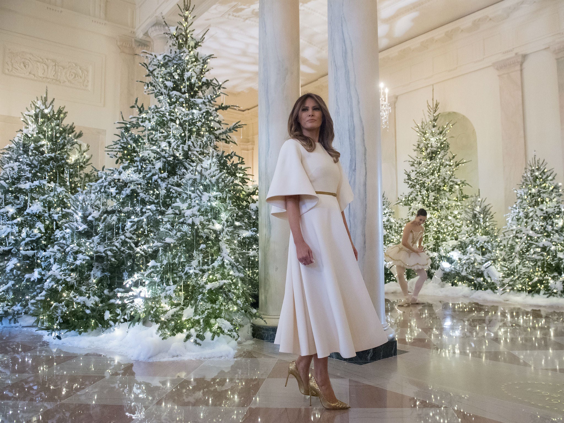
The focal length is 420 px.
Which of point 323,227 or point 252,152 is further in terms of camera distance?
point 252,152

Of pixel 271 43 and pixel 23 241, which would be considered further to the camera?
pixel 23 241

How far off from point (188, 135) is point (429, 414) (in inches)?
169

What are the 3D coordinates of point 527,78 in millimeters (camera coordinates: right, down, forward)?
(6469, -3509, 11180)

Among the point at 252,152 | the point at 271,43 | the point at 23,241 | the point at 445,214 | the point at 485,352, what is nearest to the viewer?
the point at 485,352

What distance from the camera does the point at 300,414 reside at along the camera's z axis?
2617 millimetres

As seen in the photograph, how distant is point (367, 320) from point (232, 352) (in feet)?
6.34

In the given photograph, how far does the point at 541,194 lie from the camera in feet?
28.1

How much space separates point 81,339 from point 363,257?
3.29 metres

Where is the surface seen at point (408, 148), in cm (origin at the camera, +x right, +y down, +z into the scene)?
(415, -208, 1390)

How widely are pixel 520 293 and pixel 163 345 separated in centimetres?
732

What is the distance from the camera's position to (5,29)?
36.2 feet

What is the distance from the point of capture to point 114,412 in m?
2.69

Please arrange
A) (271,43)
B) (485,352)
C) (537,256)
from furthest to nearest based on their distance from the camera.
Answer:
(537,256) > (271,43) > (485,352)

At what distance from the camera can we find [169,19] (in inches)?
457

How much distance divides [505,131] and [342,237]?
1070cm

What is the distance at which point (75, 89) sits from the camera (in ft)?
39.3

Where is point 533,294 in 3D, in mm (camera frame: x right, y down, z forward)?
(4883, 1615, 8227)

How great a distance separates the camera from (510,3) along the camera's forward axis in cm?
1105

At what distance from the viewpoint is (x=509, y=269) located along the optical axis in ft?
28.8

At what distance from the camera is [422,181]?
11.2 m

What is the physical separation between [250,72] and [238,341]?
14460 mm

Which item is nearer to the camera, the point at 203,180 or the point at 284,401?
the point at 284,401
